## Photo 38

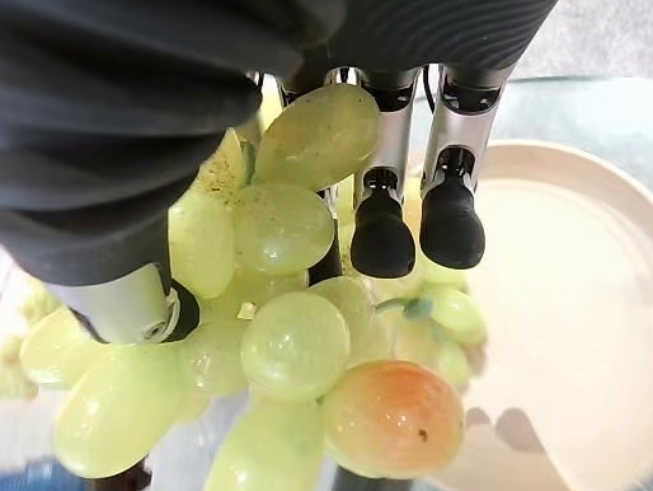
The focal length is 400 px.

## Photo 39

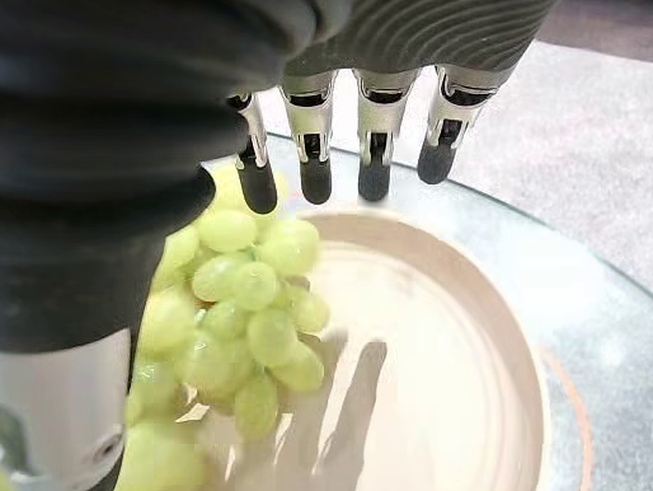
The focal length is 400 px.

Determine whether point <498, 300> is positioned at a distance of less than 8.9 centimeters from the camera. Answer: No
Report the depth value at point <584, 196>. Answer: 71.3 centimeters
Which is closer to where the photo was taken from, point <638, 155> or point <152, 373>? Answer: Point <152, 373>
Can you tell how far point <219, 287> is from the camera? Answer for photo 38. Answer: 10.6 centimeters
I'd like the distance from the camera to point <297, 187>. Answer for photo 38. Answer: 10.9 centimeters
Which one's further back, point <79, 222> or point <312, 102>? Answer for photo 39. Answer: Point <312, 102>
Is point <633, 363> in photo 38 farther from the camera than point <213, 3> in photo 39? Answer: Yes
